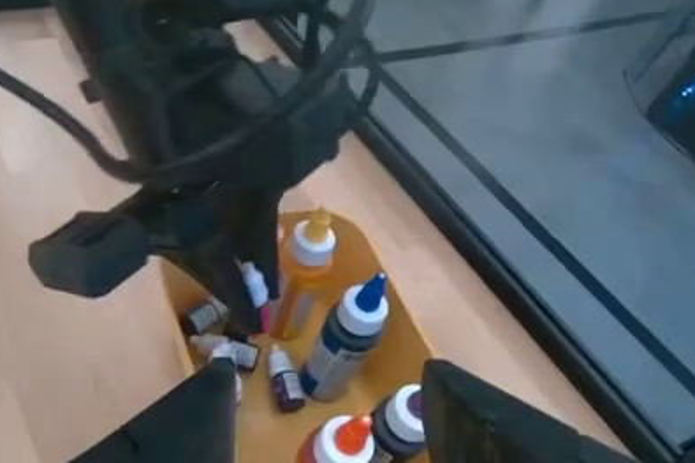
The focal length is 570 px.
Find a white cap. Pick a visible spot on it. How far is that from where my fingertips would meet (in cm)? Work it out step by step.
Where the fingertips would meet: pixel (322, 396), depth: about 10.9 cm
White cap: pixel (403, 421), depth: about 29.3 cm
Forward = object depth - fingertip depth = 29.3 - 10.9 = 18.4 cm
Right of the fingertips: about 6.0 cm
Down from the fingertips: about 4.5 cm
Straight-line distance = sqrt(forward^2 + right^2 + down^2) = sqrt(18.4^2 + 6.0^2 + 4.5^2) = 19.9 cm
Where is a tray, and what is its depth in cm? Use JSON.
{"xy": [271, 432], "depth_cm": 37.6}
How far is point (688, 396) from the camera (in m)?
1.662
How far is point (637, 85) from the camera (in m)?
2.770
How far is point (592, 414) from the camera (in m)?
0.438
